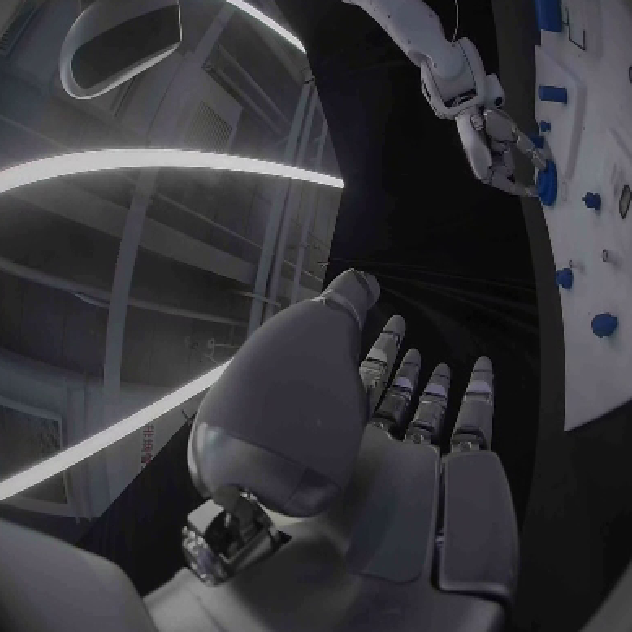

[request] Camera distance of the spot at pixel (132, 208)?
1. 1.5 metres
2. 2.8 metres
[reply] 1
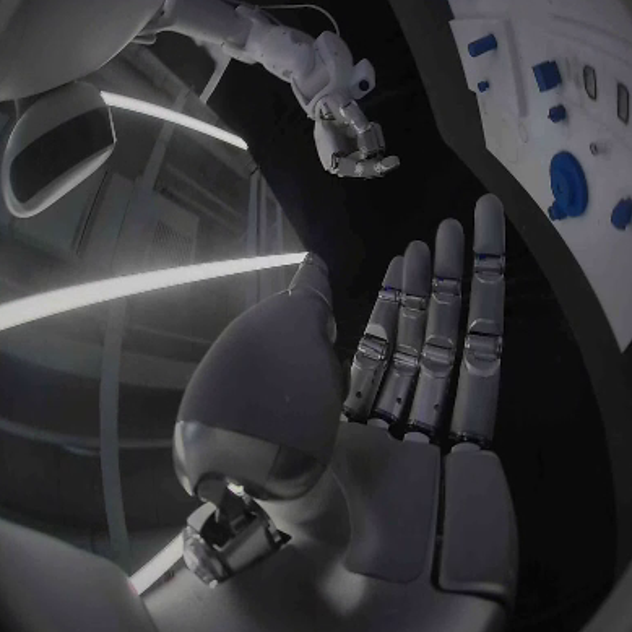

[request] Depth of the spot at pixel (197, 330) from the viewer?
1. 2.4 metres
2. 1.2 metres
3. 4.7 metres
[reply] 1
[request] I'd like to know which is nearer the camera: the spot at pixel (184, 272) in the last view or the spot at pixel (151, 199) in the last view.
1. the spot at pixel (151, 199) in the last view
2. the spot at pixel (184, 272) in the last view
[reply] 2
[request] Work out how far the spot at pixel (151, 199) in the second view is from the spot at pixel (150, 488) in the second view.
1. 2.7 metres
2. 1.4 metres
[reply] 1
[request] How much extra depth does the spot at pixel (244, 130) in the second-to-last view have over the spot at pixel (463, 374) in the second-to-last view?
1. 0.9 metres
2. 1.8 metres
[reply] 2
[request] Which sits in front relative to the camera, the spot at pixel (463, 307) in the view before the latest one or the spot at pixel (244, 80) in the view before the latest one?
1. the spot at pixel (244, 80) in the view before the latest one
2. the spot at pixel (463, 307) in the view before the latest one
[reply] 2
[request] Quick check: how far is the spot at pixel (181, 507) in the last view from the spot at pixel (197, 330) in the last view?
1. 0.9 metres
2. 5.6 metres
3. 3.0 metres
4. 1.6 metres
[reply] 4
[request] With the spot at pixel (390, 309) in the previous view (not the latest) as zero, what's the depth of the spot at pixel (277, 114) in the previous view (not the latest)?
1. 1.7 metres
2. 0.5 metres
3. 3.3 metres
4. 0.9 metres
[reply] 1
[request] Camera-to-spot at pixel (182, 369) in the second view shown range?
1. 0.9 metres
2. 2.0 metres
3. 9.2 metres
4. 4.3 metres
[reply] 2
